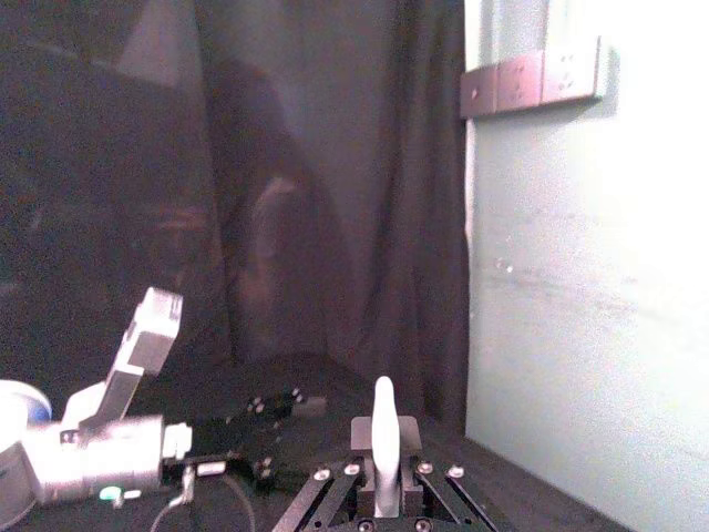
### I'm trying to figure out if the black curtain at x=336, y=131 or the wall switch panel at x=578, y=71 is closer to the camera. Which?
The wall switch panel

